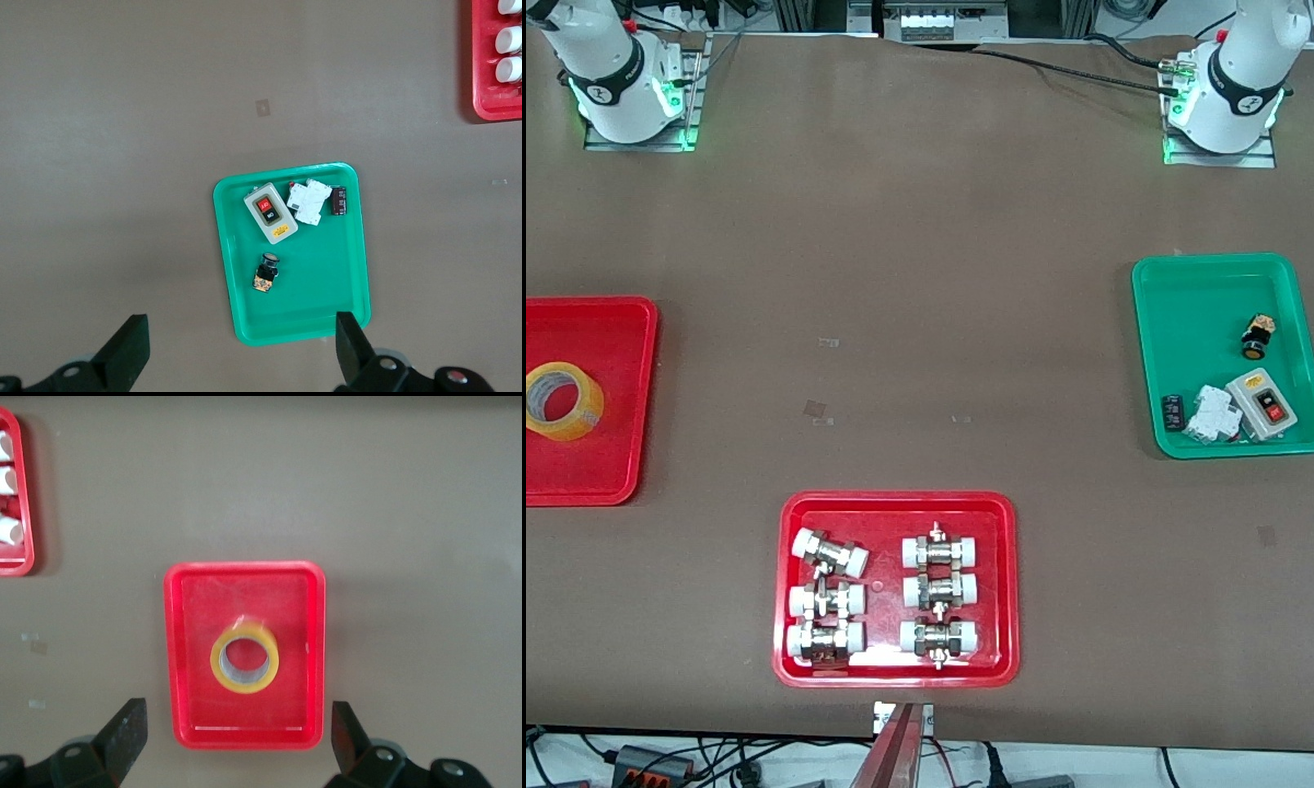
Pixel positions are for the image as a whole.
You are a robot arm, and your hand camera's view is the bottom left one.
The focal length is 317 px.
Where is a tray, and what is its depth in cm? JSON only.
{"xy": [245, 732], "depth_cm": 57.7}
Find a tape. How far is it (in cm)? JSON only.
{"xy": [245, 659], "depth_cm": 56.5}
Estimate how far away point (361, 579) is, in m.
0.536
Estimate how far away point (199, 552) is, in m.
0.539
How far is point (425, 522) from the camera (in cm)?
51.9
